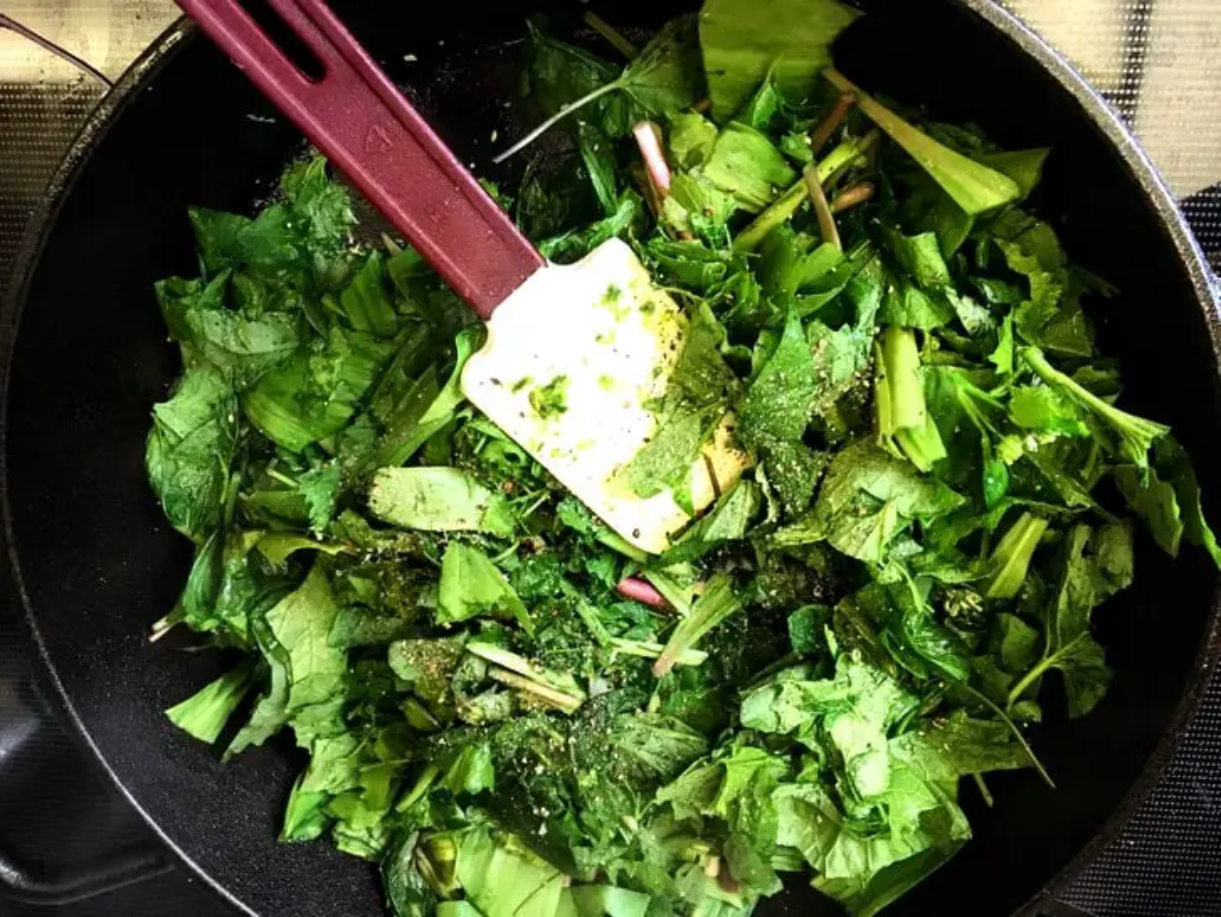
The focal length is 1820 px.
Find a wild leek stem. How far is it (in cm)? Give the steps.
Pixel: (801, 192)
Endpoints: (734, 249), (875, 130)
Span in the image = √((875 − 734)² + (249 − 130)²) = 185 px
Actual span ≈ 4.9 cm
Distance = focal length × actual span ÷ span in the image = 1820 × 4.9 ÷ 185 = 48.2 cm
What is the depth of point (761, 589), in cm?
48.6
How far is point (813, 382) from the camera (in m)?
0.46
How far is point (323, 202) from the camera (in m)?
0.50
